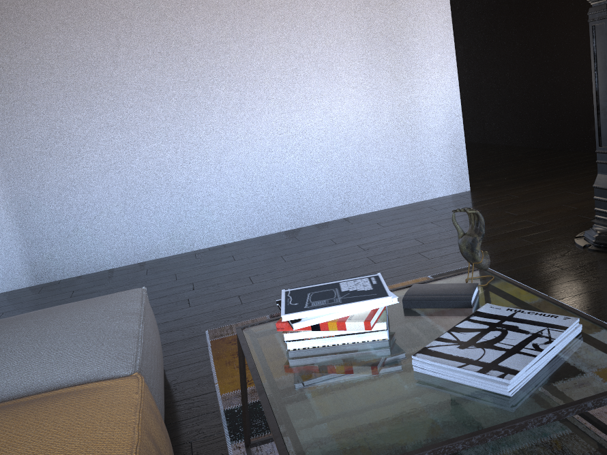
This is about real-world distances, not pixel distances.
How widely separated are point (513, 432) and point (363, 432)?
0.26m

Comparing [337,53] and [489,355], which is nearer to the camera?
[489,355]

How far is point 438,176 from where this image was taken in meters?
4.81

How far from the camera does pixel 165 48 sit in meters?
4.19

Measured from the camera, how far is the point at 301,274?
11.3 ft

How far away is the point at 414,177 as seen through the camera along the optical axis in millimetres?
4771

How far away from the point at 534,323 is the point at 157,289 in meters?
2.74

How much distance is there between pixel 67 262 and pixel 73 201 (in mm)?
435

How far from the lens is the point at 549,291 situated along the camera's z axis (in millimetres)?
2578

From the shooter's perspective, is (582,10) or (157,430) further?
(582,10)

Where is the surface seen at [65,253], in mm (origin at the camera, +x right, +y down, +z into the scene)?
(-1677, 185, 4282)

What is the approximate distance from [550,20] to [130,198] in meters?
4.30

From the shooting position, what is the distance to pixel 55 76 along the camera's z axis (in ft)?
13.3

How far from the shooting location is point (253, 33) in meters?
4.30

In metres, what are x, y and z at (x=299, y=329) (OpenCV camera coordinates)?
(-0.01, 0.24, 1.44)

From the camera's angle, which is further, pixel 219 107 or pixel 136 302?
pixel 219 107

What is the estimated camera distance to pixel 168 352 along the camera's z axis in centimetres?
265

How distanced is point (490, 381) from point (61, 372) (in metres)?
1.17

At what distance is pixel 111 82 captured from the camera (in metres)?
4.15

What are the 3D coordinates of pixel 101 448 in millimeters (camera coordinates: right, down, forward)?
(-407, 447, 1224)

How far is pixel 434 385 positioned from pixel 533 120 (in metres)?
5.87

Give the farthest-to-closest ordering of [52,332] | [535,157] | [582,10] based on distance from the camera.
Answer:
[535,157] > [582,10] > [52,332]

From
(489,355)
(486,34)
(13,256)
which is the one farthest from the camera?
(486,34)
